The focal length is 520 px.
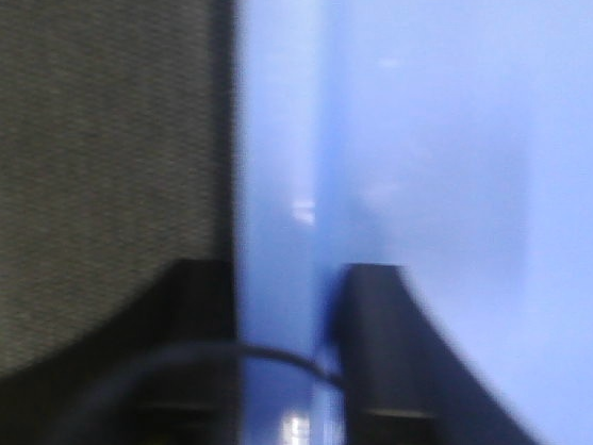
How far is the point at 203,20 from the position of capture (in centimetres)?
11.6

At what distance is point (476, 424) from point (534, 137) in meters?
0.079

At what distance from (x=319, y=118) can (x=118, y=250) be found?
6.2cm

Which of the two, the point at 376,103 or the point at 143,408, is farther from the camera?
the point at 376,103

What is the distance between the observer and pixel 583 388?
0.138m

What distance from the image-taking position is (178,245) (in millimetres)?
127

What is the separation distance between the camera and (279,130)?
0.098m

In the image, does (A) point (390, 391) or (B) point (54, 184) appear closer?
(A) point (390, 391)

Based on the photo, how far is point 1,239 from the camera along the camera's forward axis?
130 millimetres

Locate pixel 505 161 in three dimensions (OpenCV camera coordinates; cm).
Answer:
(5.0, -1.5, 12.7)

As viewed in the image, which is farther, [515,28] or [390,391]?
[515,28]

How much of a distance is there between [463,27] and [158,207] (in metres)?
0.083

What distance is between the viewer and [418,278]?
13.3 cm

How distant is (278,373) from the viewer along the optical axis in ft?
0.337

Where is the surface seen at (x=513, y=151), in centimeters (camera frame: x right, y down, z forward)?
(5.2, -1.7, 12.7)

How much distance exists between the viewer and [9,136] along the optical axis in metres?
0.124

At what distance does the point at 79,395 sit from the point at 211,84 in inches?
2.96

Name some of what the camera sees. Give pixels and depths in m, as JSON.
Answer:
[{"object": "tray", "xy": [280, 167], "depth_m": 0.099}]
